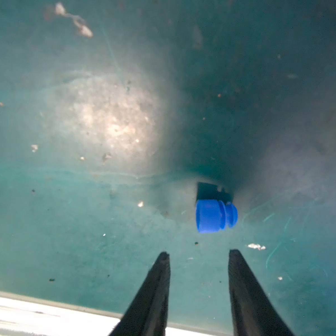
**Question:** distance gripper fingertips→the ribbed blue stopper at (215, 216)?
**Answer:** about 1.0 in

